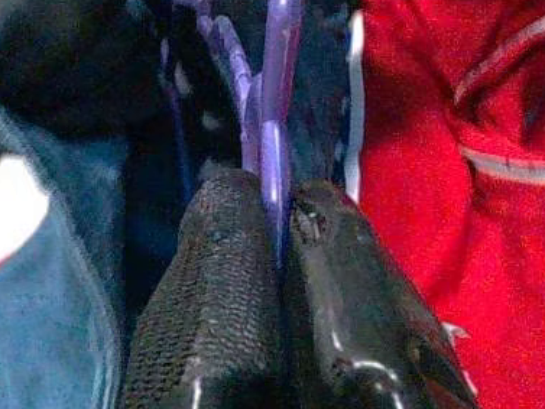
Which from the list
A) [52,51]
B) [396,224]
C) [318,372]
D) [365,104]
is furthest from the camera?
[365,104]

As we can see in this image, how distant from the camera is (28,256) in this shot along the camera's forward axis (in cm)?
29.2

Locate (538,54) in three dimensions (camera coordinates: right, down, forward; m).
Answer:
(0.101, -0.058, 0.231)

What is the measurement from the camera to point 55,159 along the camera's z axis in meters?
0.171

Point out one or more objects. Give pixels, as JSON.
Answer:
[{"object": "thin purple hanger", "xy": [275, 25]}]

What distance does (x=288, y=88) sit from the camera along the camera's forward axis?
9.5cm

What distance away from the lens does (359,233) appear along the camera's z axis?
74 millimetres

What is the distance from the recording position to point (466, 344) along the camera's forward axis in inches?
6.46

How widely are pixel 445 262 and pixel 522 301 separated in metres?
0.026

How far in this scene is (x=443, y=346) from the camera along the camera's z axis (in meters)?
0.065

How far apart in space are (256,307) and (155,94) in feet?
0.488

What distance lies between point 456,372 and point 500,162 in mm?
142

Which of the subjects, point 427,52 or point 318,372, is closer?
point 318,372

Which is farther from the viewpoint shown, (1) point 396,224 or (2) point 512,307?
(1) point 396,224

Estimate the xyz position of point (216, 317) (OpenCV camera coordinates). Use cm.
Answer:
(-0.6, 1.1, 6.2)

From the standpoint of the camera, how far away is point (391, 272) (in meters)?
0.070

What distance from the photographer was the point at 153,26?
0.195 metres
